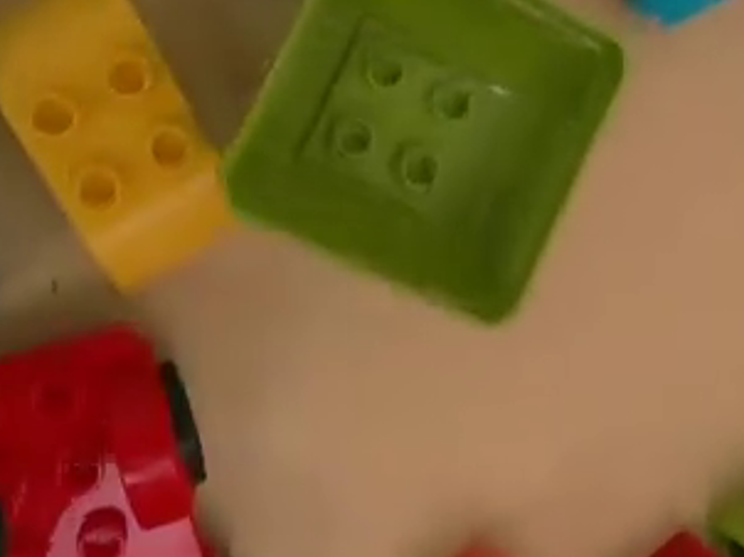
**What's the camera depth reading for the yellow block (cm)? Round it.**
19 centimeters

**Tell me if the yellow block is wider than 1.3 centimeters. Yes or no?**
yes

**How long is the yellow block (cm)? Round it.**
6 centimeters

